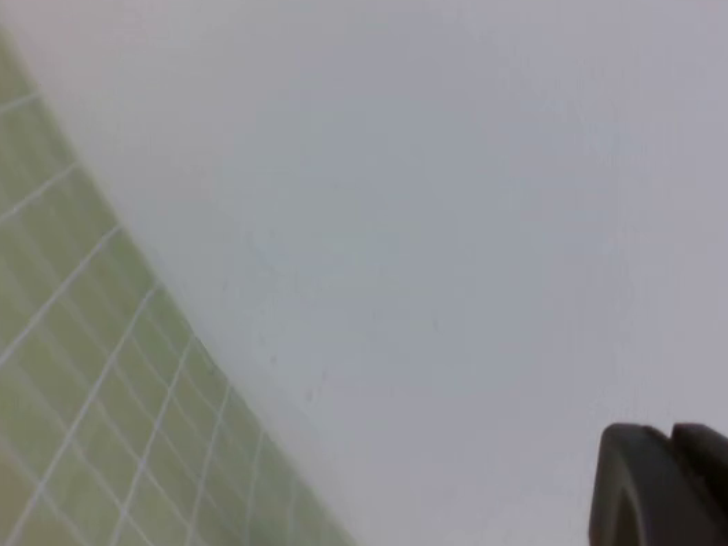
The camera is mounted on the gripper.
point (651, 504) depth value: 9.1 centimeters
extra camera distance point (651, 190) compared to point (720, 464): 45.8 centimeters
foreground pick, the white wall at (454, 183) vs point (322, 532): the white wall at (454, 183)
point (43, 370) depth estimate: 40.9 centimeters
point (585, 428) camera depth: 63.4 centimeters
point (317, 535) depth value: 63.4 centimeters
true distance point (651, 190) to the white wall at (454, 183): 12.9 centimeters
